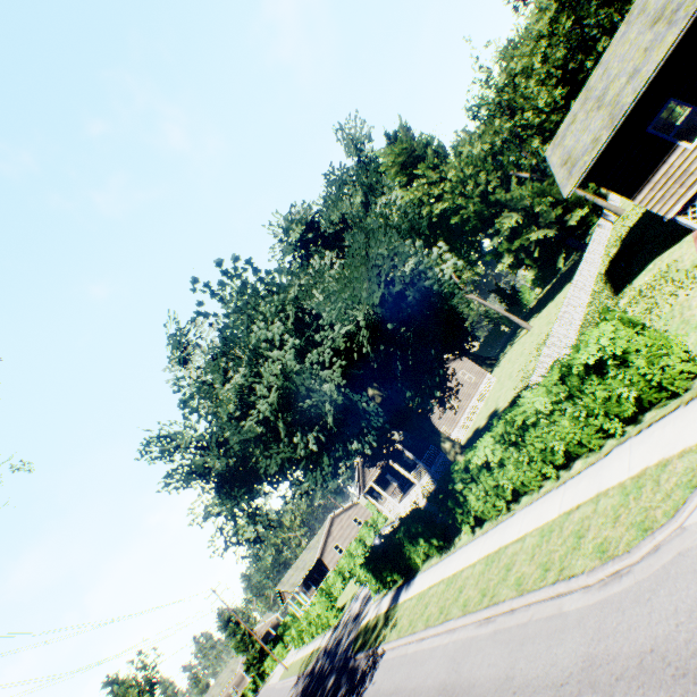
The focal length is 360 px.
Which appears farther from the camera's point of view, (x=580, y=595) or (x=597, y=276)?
(x=597, y=276)

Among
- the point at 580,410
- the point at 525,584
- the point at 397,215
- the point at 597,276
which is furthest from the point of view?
the point at 397,215

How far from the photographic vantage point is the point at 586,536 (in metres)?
7.31

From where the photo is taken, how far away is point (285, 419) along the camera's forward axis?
34.8ft

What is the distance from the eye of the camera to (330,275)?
1039 cm

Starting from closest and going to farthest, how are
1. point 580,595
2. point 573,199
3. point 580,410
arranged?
point 580,595 < point 580,410 < point 573,199

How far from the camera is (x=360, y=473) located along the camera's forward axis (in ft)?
117

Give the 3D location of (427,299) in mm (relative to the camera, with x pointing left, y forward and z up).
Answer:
(-2308, 10611, 1454)

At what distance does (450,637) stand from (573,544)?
5.14 meters

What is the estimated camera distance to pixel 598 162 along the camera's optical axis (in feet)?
45.5

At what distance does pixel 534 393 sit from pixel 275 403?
23.4 feet

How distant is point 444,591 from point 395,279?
10.8m

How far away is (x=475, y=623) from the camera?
937 cm

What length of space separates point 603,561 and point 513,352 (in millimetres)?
37317

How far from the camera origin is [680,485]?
592 cm

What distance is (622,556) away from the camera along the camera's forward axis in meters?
6.07

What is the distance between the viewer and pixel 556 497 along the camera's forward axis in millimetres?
9492

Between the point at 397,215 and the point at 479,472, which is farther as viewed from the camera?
the point at 397,215

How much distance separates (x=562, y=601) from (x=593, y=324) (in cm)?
1443

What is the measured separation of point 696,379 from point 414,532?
12.3 metres

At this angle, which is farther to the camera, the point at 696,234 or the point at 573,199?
the point at 573,199

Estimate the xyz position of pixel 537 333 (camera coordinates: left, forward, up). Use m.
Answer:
(-17.49, 33.46, 1.45)

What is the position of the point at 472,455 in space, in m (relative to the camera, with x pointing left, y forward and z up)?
(-4.14, 12.08, -3.57)
